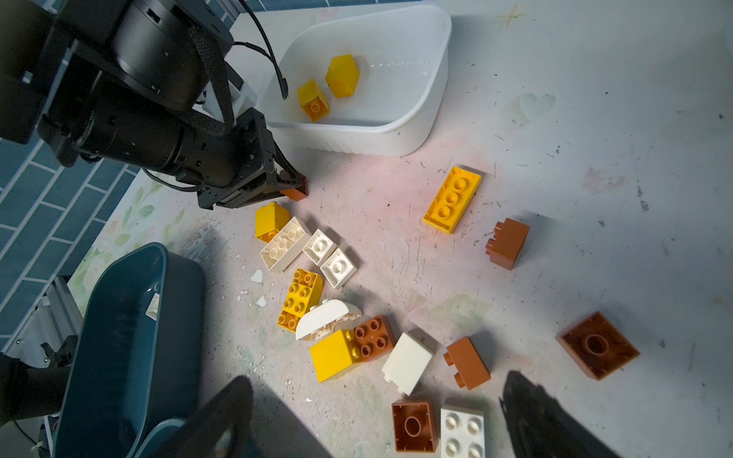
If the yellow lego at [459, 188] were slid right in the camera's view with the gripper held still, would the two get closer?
No

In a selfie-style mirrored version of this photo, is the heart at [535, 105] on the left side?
Yes

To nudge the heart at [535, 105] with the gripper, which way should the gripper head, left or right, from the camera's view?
Right

